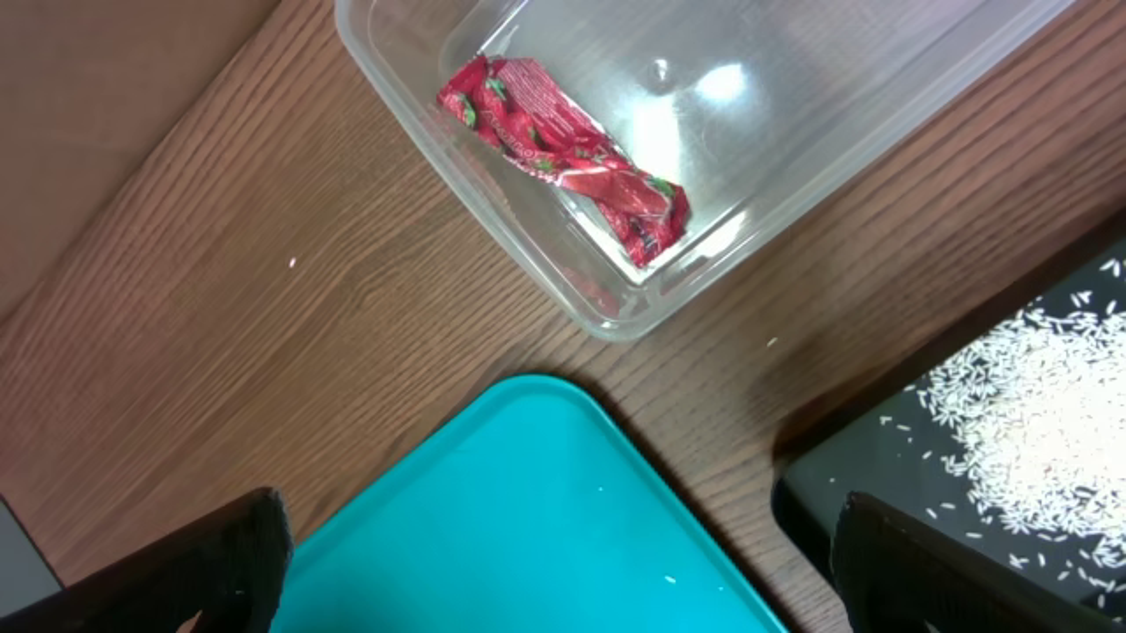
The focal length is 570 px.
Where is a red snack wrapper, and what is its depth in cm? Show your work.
Location: (502, 95)
Edges: (466, 65), (678, 238)
Size in the image = sqrt((678 - 466)**2 + (238 - 65)**2) = 274 px
Actual size ~ 13.3 cm
Depth = focal length * actual size / size in the image = 570 * 13.3 / 274 = 27.7 cm
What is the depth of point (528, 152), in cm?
27.8
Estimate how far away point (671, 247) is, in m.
0.308
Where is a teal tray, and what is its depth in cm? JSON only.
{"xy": [521, 533], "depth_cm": 35.5}
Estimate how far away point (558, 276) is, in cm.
22.5
